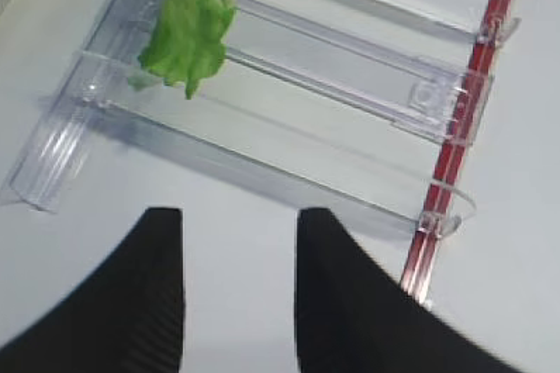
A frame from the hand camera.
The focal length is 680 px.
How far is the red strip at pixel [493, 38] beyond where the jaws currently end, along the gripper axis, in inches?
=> 9.1in
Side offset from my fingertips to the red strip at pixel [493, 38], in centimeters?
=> right by 12.8cm
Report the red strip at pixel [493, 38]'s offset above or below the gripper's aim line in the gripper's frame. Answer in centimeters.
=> down by 3.1cm
